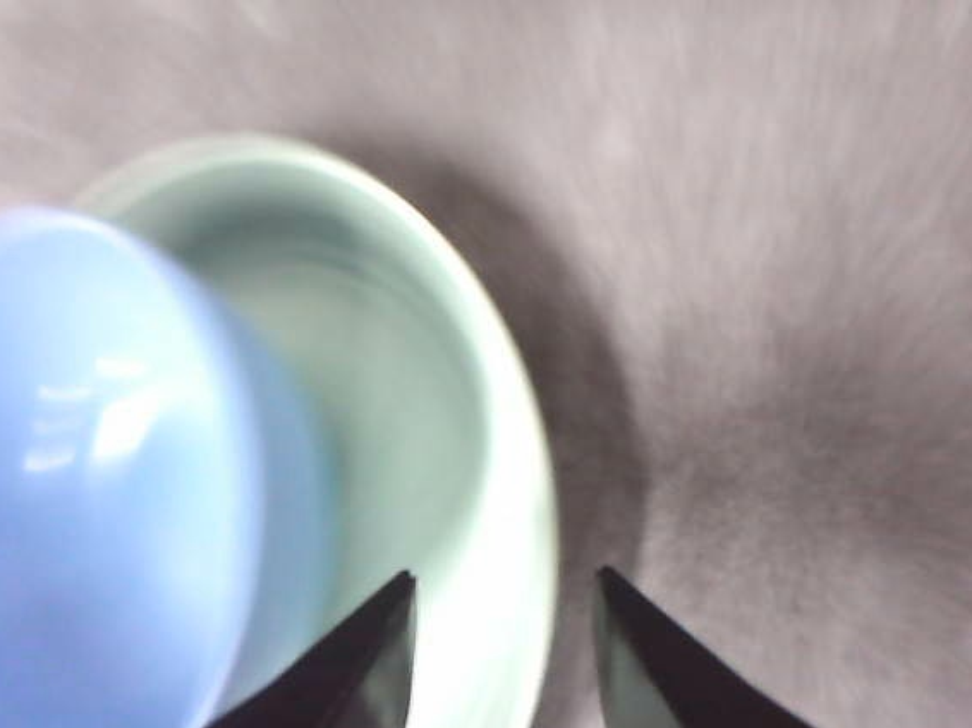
Q1. how much distance between gripper fingers and the bowl at pixel (76, 515)
(A) 0.04 m (B) 0.10 m (C) 0.06 m (D) 0.15 m
A1. (D)

